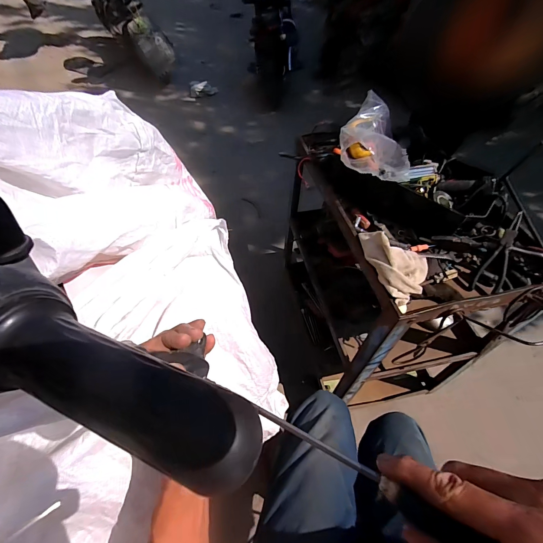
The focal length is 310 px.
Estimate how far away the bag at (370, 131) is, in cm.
69.5
